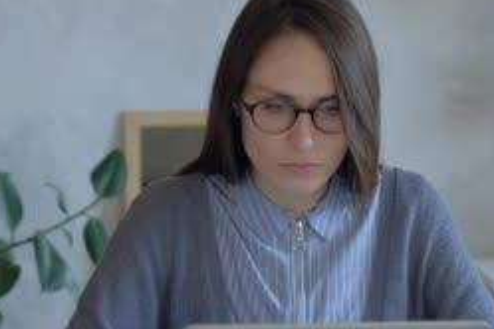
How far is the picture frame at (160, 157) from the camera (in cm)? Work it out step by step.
Endpoints: (129, 110), (129, 204)
Physical size ≈ 21.0 cm
Size in pixels = 204 - 110 = 94 px
Focal length ≈ 2000 px
Distance from the camera = focal length · physical size / size in pixels = 2000 · 21.0 / 94 = 446.8 cm
